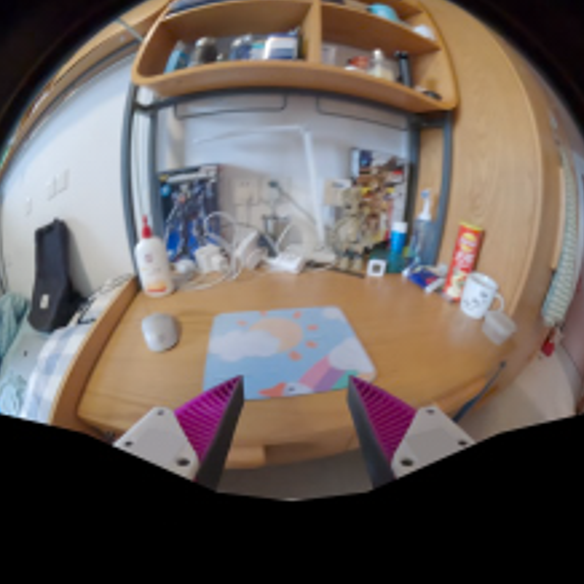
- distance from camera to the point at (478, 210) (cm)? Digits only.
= 41.5
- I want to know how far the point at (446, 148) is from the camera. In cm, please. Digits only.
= 44.4
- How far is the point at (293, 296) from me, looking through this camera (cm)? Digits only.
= 43.5
